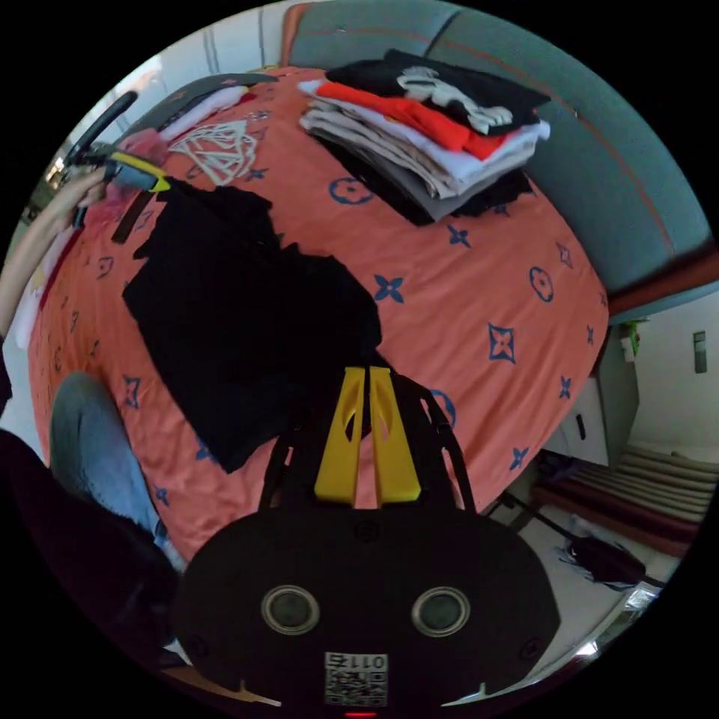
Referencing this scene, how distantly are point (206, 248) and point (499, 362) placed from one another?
484 mm

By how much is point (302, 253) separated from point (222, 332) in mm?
154

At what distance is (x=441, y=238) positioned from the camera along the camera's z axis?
29.3 centimetres

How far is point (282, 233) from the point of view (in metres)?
0.27

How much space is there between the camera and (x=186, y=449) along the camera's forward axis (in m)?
0.23

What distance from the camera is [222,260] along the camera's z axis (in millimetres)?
243

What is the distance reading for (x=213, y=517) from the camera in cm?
22.9

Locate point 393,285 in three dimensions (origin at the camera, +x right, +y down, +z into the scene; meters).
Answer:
(0.044, -0.112, 0.278)

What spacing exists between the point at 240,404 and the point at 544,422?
0.49 m

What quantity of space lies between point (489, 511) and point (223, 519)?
1335mm

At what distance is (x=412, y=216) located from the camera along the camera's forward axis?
0.939 feet

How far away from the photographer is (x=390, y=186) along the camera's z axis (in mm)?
277

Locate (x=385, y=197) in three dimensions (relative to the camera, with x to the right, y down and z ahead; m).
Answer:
(0.040, -0.285, 0.287)

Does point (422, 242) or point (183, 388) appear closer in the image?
point (183, 388)

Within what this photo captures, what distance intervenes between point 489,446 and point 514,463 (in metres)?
0.08

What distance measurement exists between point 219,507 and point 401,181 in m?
0.57

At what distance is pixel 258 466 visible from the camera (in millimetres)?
245

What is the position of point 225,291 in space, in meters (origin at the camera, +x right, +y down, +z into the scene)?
(-0.186, -0.102, 0.243)

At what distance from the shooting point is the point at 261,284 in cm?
24.9
